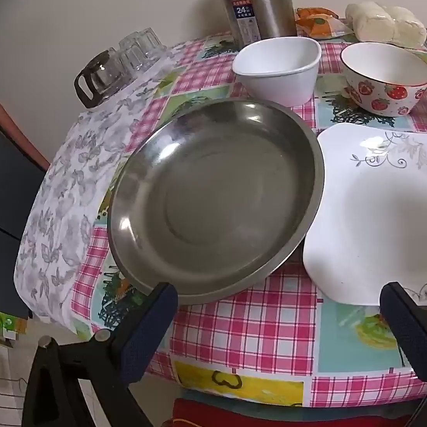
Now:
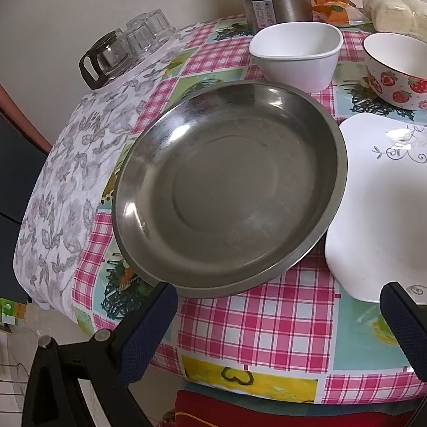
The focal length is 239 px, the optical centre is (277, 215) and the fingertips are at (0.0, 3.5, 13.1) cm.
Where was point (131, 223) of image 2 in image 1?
[125, 237]
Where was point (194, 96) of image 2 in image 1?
[183, 115]
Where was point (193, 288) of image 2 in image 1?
[184, 295]
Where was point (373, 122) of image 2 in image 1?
[350, 131]
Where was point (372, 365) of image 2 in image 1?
[357, 367]
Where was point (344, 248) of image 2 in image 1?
[325, 254]
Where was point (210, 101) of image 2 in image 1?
[196, 120]
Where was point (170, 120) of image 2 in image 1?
[160, 139]
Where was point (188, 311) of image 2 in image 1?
[180, 318]
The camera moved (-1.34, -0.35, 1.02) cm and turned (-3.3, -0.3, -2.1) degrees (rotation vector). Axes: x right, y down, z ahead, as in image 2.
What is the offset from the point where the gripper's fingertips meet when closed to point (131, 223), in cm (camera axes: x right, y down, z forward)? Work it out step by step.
Same point in image 1: (125, 237)
Lens distortion: too large to triangulate
Depth: about 20.3 cm
Right of the camera: about -14.4 cm
Down from the camera: about 0.8 cm
From the fingertips = (right, down, depth) - fingertips = (-14.4, 0.8, 20.3) - (0.0, 3.5, 13.1) = (-14.4, -2.7, 7.2) cm
Is that point where the fingertips would close? no
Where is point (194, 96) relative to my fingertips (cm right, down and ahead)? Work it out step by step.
Same point in image 1: (183, 115)
Lens distortion: too large to triangulate
Depth: about 24.3 cm
Right of the camera: about -9.8 cm
Down from the camera: about -14.0 cm
From the fingertips = (right, down, depth) - fingertips = (-9.8, -14.0, 24.3) - (0.0, 3.5, 13.1) = (-9.8, -17.5, 11.2) cm
Is that point where the fingertips would close? no
